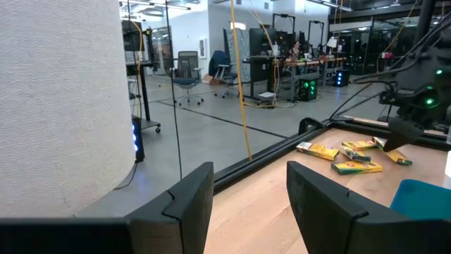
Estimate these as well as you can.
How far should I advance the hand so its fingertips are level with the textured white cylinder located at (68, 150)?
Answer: 22 millimetres from the fingertips.
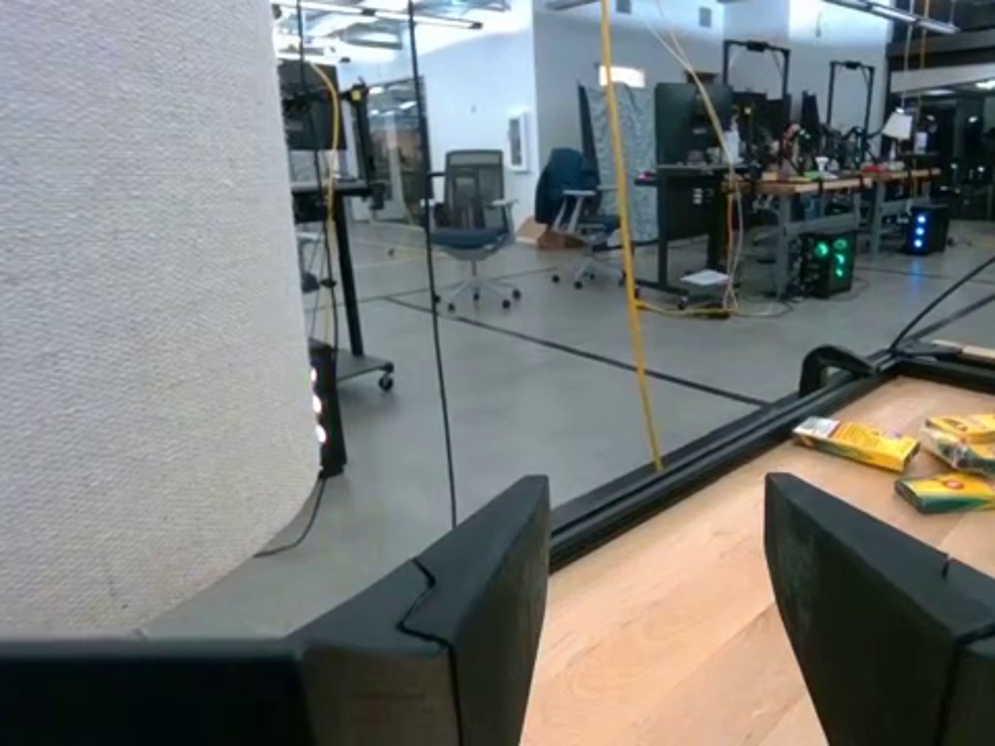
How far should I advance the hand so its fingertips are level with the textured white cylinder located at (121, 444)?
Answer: 22 millimetres from the fingertips.
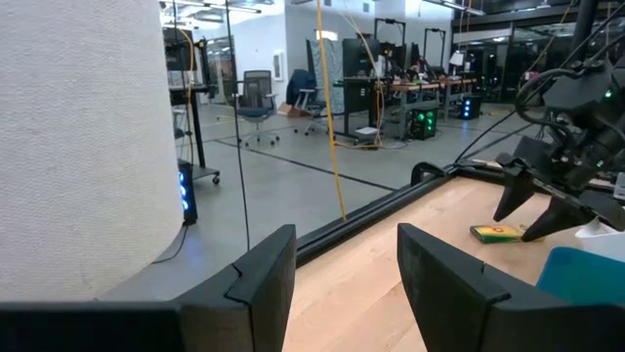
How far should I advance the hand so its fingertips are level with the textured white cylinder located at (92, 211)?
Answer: 22 millimetres from the fingertips.
